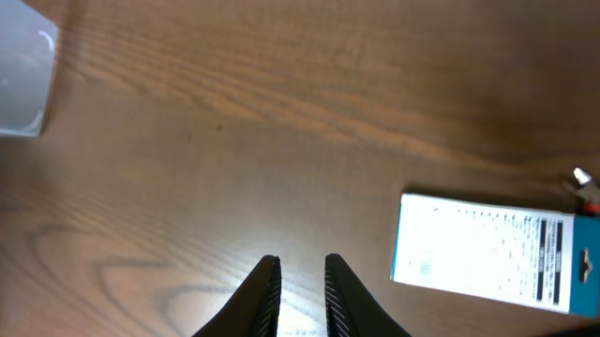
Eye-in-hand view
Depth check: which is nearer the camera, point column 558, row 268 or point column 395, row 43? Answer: Of point column 558, row 268 and point column 395, row 43, nearest the camera position is point column 558, row 268.
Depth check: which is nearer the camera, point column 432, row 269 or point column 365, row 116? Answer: Of point column 432, row 269 and point column 365, row 116, nearest the camera position is point column 432, row 269.
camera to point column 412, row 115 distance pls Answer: The camera sees point column 412, row 115 at a depth of 11.8 inches.
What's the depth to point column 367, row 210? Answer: The camera depth at point column 367, row 210 is 11.7 inches.
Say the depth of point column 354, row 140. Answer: Along the camera's viewing axis, point column 354, row 140 is 12.2 inches out.
